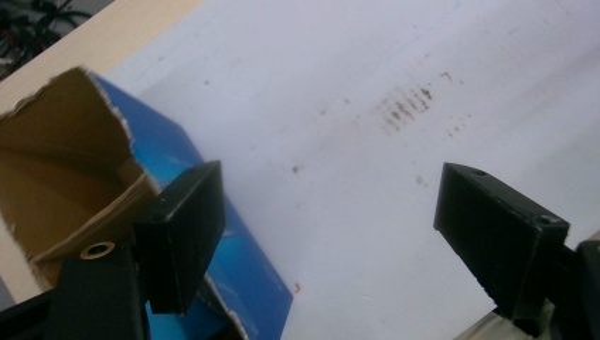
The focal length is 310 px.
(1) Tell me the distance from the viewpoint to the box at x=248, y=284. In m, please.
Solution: approx. 0.254 m
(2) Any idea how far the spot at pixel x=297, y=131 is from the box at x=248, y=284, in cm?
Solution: approx. 18.5 cm
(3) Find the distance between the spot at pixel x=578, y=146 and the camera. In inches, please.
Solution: approx. 13.7 in
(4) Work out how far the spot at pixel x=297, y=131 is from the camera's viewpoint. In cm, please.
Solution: approx. 36.8 cm
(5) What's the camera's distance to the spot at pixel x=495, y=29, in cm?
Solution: approx. 36.6 cm
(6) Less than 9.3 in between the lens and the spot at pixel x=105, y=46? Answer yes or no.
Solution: no
